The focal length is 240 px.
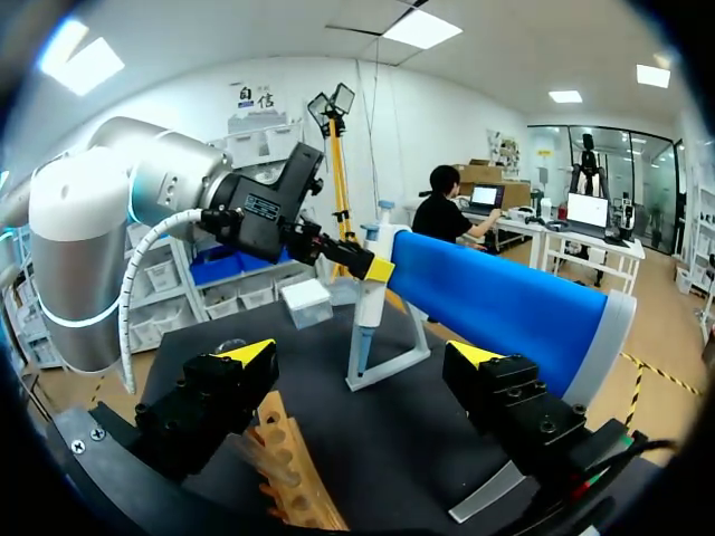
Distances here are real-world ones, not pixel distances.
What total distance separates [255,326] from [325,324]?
0.658 feet

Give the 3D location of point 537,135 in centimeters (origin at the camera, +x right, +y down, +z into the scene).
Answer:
(410.4, -293.0, 377.8)

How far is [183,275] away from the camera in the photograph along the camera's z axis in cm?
144.9

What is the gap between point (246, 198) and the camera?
177 mm

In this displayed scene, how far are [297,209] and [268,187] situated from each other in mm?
32

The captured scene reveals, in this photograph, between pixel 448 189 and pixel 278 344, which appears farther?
pixel 448 189

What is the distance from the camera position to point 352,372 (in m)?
0.358

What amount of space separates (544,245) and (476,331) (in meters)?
1.706

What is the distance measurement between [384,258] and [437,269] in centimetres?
7.2

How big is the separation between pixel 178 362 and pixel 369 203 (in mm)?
2416

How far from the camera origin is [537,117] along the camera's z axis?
3550mm

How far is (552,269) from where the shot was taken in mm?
2222

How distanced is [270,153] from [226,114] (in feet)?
2.777

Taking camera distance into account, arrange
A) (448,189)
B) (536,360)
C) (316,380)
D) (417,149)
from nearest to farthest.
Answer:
(536,360)
(316,380)
(448,189)
(417,149)

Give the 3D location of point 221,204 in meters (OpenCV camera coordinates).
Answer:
(-0.119, -0.047, 0.170)

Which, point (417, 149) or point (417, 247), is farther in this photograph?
point (417, 149)

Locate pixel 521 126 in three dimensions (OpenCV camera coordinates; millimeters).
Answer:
(3569, -3018, 3763)

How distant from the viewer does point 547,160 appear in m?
3.770

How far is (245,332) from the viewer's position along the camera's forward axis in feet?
1.805

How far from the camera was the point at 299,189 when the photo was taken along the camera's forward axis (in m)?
0.190

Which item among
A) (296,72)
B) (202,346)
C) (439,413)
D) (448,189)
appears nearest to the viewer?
(439,413)

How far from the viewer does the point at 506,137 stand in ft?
11.582

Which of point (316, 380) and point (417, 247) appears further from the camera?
point (316, 380)
